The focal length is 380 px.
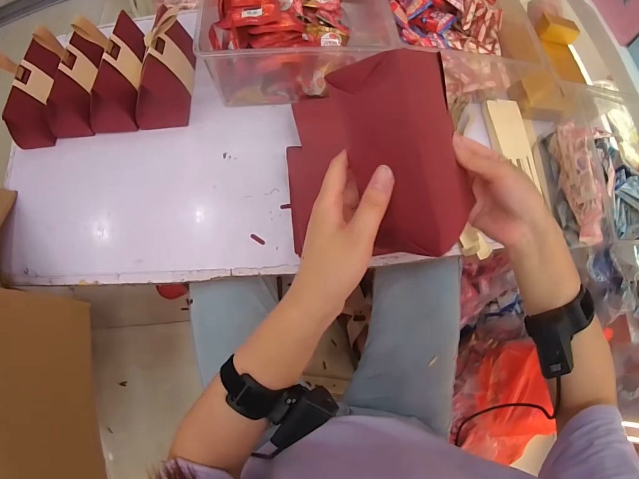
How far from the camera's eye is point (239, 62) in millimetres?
470

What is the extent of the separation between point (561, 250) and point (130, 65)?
57.8 cm

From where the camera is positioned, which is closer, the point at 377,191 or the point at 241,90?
the point at 377,191

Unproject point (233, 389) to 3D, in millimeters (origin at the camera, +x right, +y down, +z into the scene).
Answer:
(-73, 128, 293)

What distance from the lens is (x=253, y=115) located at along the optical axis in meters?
0.539

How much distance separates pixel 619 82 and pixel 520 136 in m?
0.356

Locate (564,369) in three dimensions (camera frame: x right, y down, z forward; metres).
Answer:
(0.225, 0.128, 0.280)

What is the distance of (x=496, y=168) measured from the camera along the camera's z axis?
31.2 centimetres

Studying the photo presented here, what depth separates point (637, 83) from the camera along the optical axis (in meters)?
0.518

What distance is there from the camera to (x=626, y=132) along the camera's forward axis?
0.608 metres

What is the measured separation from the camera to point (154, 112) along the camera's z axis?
1.598 feet

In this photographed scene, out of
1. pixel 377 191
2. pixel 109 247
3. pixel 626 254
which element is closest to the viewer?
pixel 377 191

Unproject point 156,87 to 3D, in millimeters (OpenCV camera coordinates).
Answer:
(-234, -210, 464)

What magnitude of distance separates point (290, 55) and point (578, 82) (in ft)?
1.929

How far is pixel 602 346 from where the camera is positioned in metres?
0.293

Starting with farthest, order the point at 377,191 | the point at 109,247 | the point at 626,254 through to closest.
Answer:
the point at 626,254
the point at 109,247
the point at 377,191

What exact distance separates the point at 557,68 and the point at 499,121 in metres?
0.221

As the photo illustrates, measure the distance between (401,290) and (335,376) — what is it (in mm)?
428

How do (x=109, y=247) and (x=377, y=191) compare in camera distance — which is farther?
(x=109, y=247)

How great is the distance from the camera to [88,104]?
0.437 metres

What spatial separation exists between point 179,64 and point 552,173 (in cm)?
64.1

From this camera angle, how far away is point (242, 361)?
0.295 m
